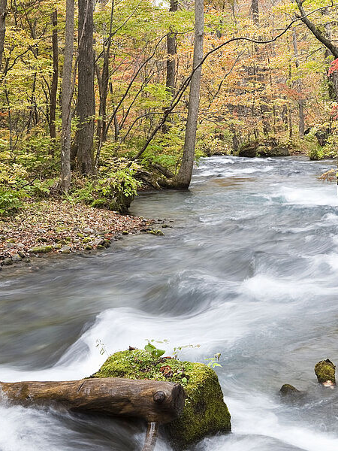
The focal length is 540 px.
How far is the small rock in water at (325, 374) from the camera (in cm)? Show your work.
Opposite edges: (327, 358), (327, 387)
Real size ~ 24.6 cm
Size in the image = 387 - 358 = 29 px
Depth = focal length * real size / size in the image = 540 * 24.6 / 29 = 458.1 cm
